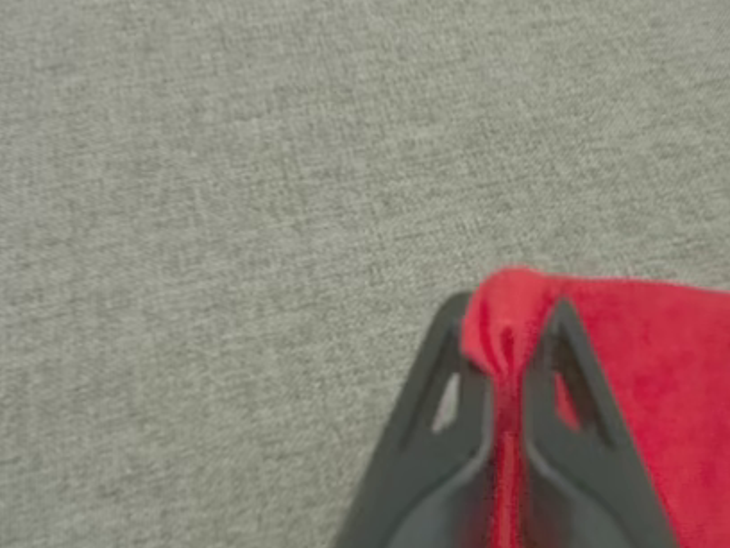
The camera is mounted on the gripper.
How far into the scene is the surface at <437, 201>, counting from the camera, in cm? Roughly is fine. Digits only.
17
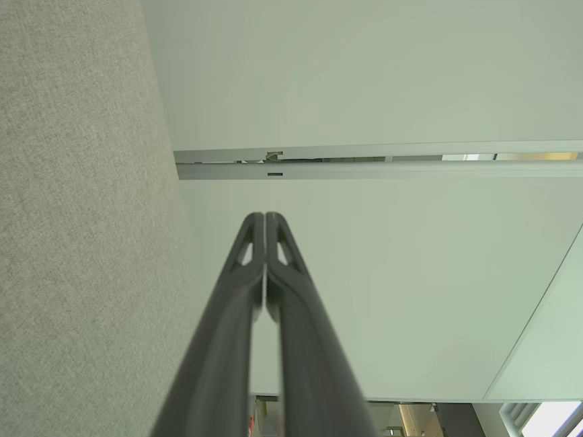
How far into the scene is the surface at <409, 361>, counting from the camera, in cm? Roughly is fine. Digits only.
102
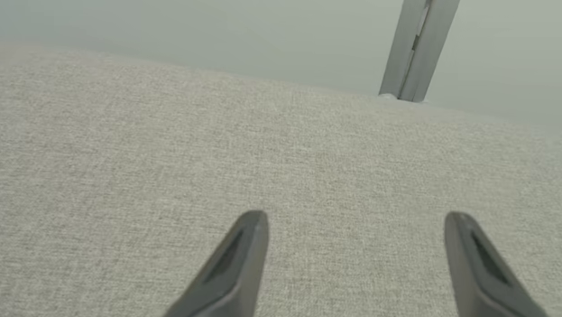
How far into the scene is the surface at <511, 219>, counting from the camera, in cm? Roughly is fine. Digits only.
24
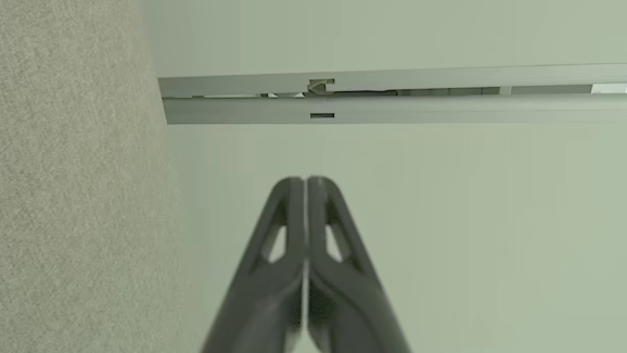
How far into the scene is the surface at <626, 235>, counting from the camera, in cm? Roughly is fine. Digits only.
77
